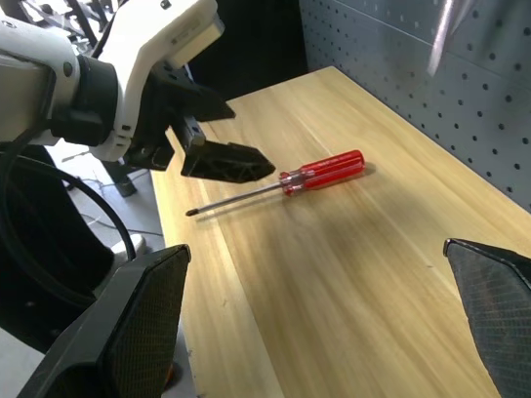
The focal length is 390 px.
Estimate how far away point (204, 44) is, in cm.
22.0
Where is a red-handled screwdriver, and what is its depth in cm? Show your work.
Location: (319, 174)
Endpoints: (187, 214), (363, 161)
Size in pixels = sqrt((363 - 187)**2 + (214 - 161)**2) = 184 px
Physical size ~ 17.7 cm
Distance from the camera = focal length * physical size / size in pixels = 390 * 17.7 / 184 = 37.5 cm
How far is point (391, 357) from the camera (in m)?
0.246
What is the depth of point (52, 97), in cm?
19.7
